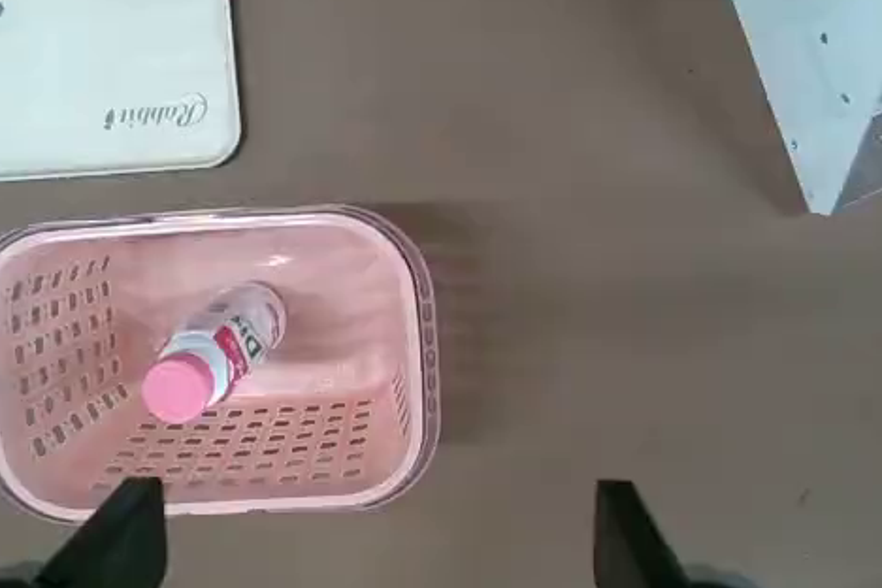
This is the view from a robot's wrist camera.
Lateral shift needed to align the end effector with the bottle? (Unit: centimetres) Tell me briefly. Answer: Best guess: 12.8 centimeters left.
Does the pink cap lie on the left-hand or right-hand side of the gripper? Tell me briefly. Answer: Easy: left.
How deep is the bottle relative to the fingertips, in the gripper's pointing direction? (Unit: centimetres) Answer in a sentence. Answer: I'd say 32.1 centimeters.
